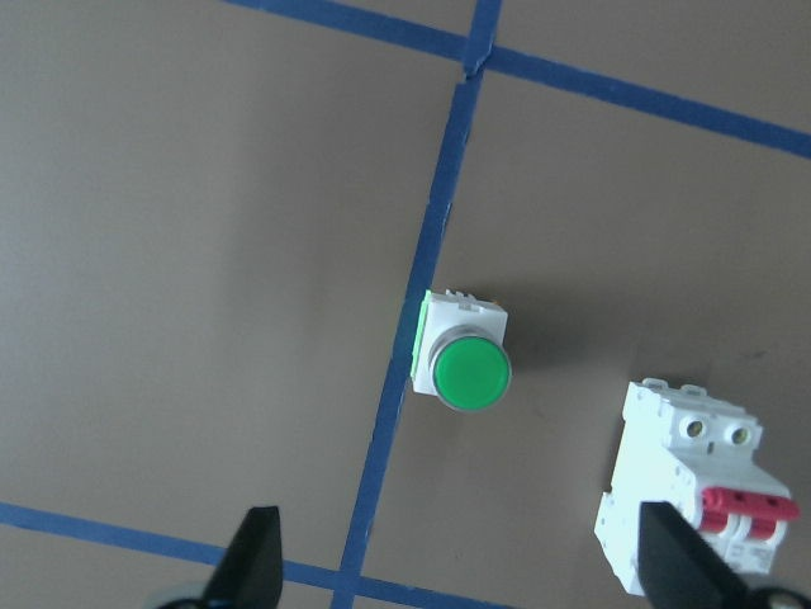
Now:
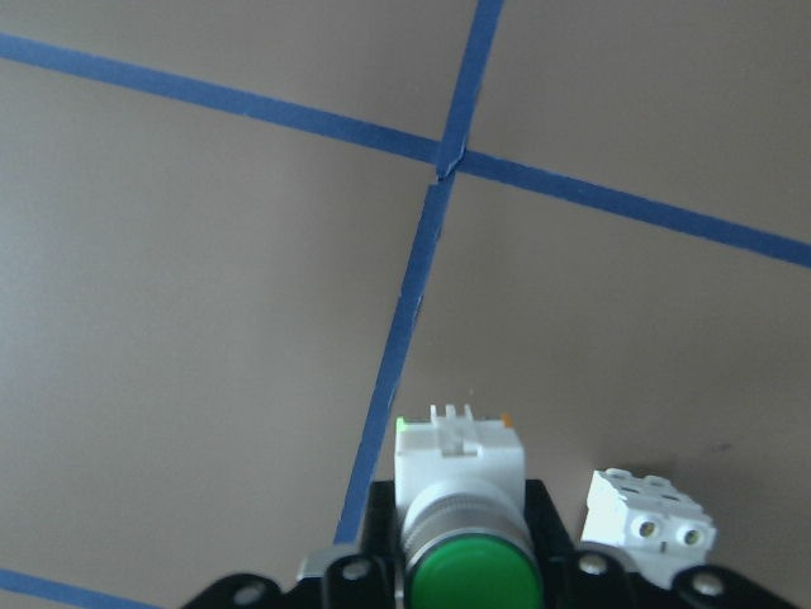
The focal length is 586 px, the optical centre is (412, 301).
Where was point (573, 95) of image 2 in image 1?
out of view
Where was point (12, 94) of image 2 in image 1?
out of view
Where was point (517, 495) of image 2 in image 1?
moved
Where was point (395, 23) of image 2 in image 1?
out of view
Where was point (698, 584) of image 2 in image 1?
on the gripper
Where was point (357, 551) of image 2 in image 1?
on the gripper
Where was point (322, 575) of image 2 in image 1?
on the gripper
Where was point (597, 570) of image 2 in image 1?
on the gripper
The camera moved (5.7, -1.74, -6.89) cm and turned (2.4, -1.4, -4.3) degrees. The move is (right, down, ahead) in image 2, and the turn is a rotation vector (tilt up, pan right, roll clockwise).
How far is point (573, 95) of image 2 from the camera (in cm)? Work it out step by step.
Same point in image 1: out of view, so can't triangulate
Estimated depth ≈ 25.3 cm
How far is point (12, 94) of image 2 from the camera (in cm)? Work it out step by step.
Same point in image 1: out of view, so can't triangulate
Estimated depth ≈ 25.3 cm
